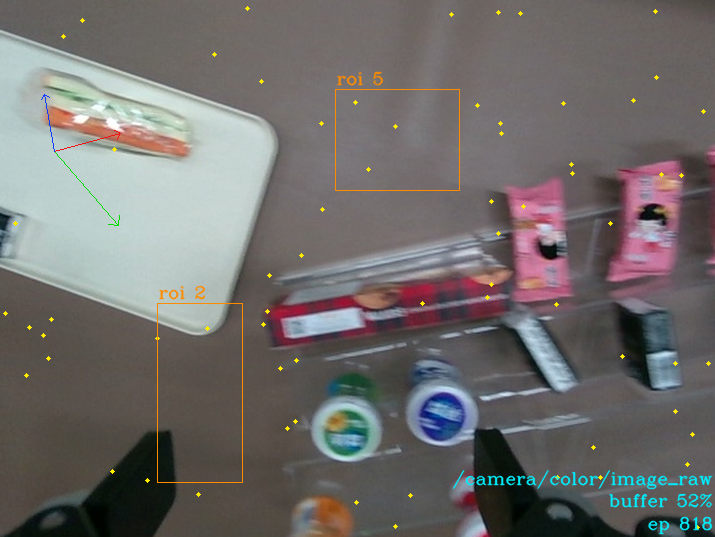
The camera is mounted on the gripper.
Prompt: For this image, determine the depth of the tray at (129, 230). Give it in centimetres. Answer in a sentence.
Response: The camera is 61.0 cm from the tray at (129, 230).

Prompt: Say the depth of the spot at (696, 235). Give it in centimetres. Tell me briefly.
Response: Around 56.7 cm.

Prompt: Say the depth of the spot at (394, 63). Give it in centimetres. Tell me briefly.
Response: Close to 56.9 cm.

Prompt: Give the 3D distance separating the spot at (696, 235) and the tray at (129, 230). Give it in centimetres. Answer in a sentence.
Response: I'd say 65.5 cm.

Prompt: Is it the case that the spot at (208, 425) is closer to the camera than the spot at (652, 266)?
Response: no

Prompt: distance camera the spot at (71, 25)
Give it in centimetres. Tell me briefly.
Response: About 58.7 cm from the camera.

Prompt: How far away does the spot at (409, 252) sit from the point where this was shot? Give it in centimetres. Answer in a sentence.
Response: That's 59.0 cm.

